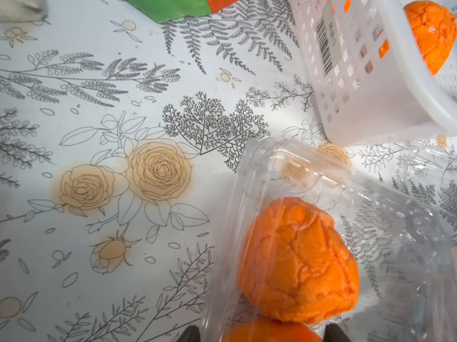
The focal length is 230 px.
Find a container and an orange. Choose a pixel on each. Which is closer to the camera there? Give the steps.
Container: pixel (401, 318), depth ≈ 20.0 cm
Orange: pixel (298, 275), depth ≈ 12.0 cm
Compare the depths: 12.0 < 20.0
Answer: orange
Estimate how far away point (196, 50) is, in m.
0.18
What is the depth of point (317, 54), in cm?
18.9
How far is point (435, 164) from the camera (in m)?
0.27
